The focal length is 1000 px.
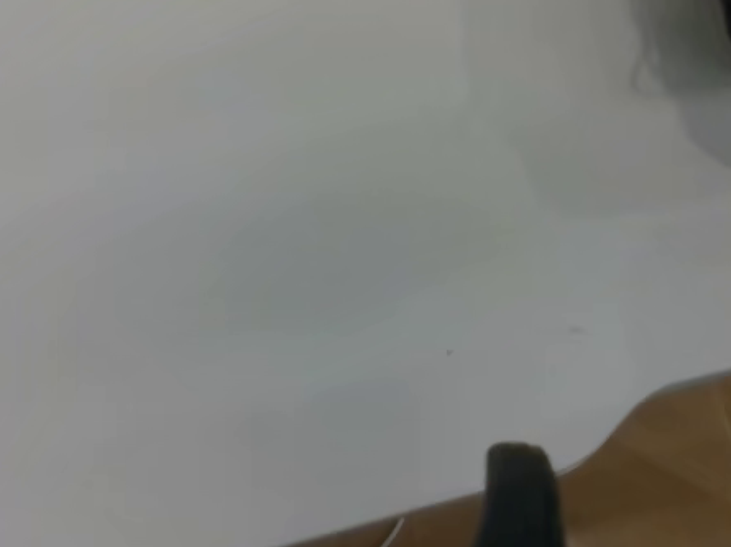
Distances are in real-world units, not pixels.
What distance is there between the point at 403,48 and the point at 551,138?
0.09m

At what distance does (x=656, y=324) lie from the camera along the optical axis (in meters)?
0.47

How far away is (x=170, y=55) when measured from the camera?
0.54 m

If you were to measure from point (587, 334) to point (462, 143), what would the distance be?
119 millimetres

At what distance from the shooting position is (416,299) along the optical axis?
477 millimetres

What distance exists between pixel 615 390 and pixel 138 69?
0.29m

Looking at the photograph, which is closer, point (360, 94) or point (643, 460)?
point (360, 94)

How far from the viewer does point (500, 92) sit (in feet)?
1.72

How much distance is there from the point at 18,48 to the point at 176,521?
0.889 ft

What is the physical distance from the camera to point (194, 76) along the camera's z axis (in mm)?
536

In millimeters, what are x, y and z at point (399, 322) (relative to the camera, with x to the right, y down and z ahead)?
(16, 23, 472)

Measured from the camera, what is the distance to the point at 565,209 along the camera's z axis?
1.616ft

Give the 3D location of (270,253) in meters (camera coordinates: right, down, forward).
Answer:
(-0.046, -0.010, 0.491)

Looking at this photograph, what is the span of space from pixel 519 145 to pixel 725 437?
932 millimetres

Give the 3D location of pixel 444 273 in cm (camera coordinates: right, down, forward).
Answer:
(3.8, 0.0, 48.2)

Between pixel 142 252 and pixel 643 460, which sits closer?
pixel 142 252

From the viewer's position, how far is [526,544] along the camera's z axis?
0.10 metres

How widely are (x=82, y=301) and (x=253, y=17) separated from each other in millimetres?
181

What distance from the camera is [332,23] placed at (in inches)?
21.52

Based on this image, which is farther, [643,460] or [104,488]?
[643,460]

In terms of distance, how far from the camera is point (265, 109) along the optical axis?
52.6 centimetres
